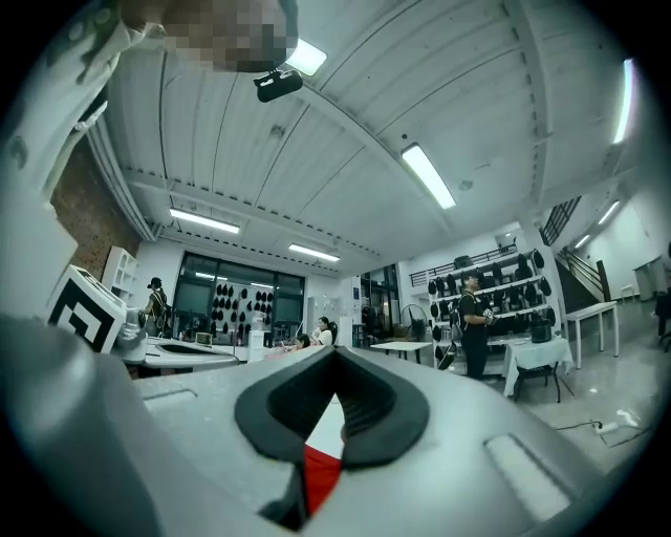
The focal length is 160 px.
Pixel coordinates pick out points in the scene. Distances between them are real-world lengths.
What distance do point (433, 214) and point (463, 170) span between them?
0.827m

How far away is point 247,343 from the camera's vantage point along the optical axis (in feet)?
11.792

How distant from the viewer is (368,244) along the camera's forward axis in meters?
3.671

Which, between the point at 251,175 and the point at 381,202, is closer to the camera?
the point at 251,175

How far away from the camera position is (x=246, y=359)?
10.279 feet

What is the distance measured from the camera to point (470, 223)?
2597mm

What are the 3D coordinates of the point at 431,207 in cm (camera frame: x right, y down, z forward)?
(146.6, -93.8, 209.3)

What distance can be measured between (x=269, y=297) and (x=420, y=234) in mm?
4219

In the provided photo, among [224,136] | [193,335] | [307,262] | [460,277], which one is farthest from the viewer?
[307,262]

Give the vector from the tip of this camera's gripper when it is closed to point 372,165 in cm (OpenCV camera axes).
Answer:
(47.3, -132.1, 159.9)

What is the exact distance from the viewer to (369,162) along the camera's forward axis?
166.7cm

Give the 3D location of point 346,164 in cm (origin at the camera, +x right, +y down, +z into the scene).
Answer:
(14.6, -127.0, 171.1)

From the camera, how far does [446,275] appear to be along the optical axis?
2493mm

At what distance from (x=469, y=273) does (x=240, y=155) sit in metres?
3.696

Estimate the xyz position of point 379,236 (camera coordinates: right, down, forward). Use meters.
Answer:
(0.959, -0.702, 3.307)

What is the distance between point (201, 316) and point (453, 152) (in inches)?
220.10

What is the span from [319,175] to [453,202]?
1.816 metres

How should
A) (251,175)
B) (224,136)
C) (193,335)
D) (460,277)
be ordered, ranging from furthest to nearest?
(193,335)
(460,277)
(251,175)
(224,136)

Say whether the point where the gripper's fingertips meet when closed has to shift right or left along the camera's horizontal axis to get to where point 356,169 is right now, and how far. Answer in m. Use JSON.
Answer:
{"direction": "right", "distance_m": 0.288}

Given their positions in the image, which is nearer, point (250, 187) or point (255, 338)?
point (250, 187)

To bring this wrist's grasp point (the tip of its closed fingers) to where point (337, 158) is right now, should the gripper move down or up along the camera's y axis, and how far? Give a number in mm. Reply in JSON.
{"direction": "up", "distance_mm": 1346}

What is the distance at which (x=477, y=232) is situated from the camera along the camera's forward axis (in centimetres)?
249.6

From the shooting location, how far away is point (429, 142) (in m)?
1.317

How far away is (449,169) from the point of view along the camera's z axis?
1595 mm

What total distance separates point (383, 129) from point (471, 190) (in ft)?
5.644

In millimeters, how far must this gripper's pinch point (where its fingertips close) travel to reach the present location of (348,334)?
5055
